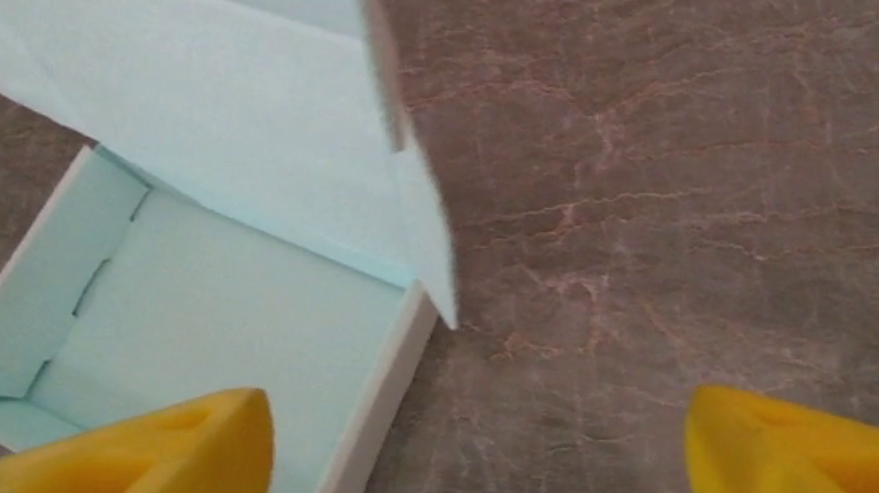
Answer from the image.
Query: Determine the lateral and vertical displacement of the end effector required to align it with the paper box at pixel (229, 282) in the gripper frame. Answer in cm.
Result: Left by 10.3 centimetres / down by 8.2 centimetres.
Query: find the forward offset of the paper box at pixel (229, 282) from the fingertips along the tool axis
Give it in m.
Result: 0.149 metres.
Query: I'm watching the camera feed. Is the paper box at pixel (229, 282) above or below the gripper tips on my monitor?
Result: Above.
